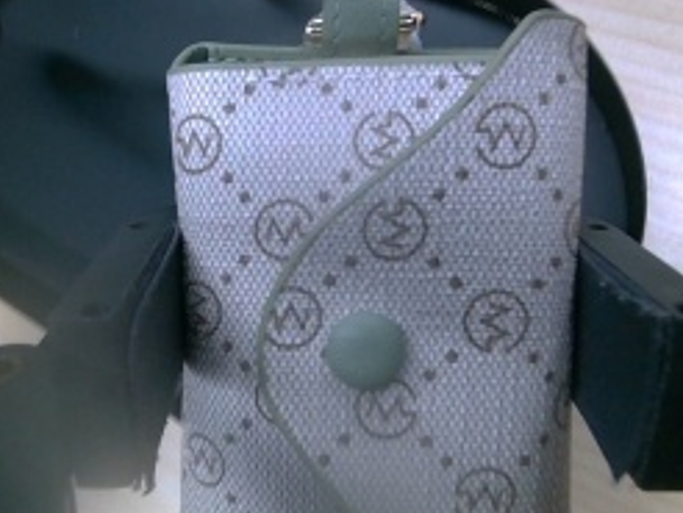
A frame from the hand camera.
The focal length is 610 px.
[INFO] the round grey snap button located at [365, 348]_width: 1.0cm.
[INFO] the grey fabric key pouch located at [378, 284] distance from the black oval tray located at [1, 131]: 23.7cm.
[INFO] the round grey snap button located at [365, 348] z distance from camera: 7.8cm.
